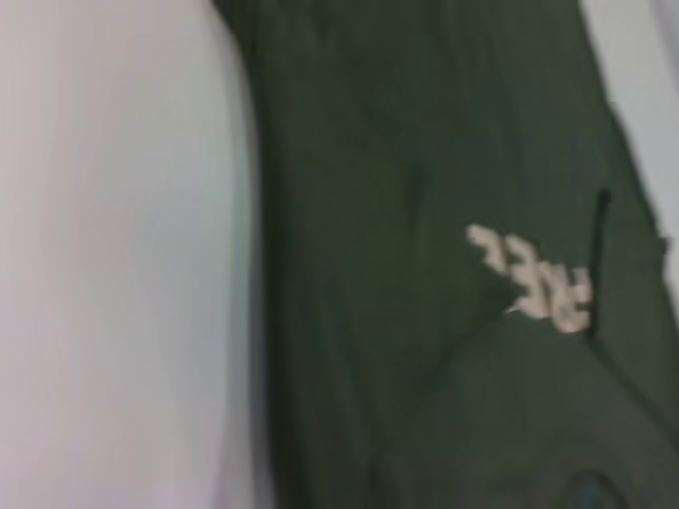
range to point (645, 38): 854 mm
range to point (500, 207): 415 mm
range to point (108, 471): 190 mm
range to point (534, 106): 508 mm
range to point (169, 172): 242 mm
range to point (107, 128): 229 mm
